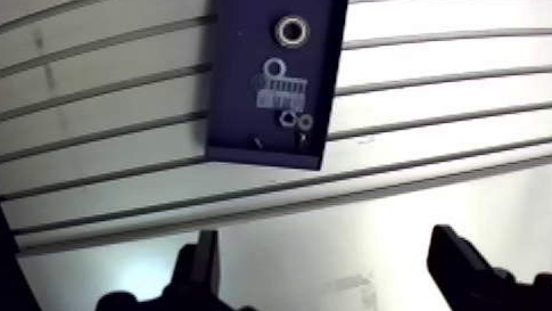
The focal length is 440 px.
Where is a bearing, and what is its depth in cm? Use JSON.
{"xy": [289, 29], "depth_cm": 42.5}
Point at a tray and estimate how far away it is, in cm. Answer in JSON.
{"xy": [239, 76], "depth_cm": 44.5}
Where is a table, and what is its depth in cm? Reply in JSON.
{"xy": [99, 129], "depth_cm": 46.5}
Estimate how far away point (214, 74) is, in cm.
41.9
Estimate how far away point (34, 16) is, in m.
0.413
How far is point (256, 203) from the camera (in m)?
0.514
